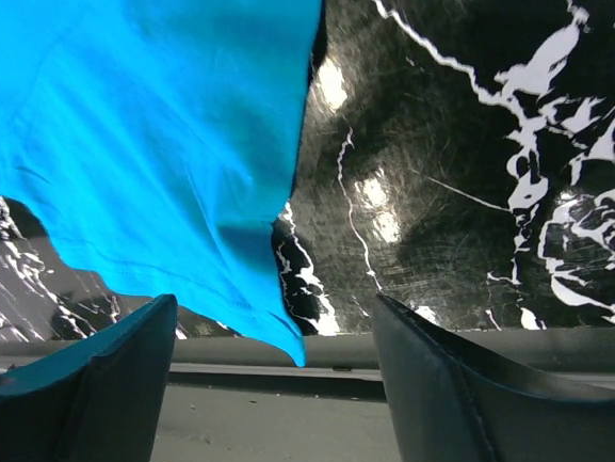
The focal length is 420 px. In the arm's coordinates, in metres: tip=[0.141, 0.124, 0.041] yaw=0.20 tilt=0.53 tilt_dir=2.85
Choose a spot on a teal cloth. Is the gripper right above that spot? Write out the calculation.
Teal cloth: at (135, 113)
Where the gripper would land: (312, 254)
Offset right in the picture ≈ -0.078 m
Offset up in the picture ≈ 0.049 m
Picture right, in the arm's axes = (cos(yaw), sin(yaw)) = (cos(0.20), sin(0.20)) = (0.980, 0.199)
Picture up, in the arm's axes = (-sin(yaw), cos(yaw)) = (-0.199, 0.980)
Move = offset right × picture right + offset up × picture up = -0.078 × (0.980, 0.199) + 0.049 × (-0.199, 0.980) = (-0.086, 0.032) m
Target = tip + move = (0.141, 0.124) + (-0.086, 0.032) = (0.055, 0.156) m
Distance to move = √((-0.086)² + 0.032²) = 0.092 m
Lined up (within 0.02 m)? 0.092 ≥ 0.02, so no
